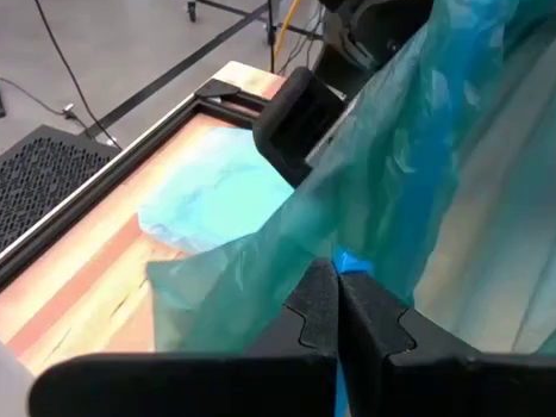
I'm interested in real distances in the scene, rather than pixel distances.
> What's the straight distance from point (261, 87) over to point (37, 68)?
~79.0 inches
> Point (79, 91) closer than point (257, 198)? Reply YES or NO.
NO
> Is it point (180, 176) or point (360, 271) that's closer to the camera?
point (360, 271)
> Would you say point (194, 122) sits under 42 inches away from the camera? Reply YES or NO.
YES
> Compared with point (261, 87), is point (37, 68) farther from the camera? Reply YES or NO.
YES
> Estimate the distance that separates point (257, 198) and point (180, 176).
~4.7 inches
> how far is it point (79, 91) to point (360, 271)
~90.4 inches
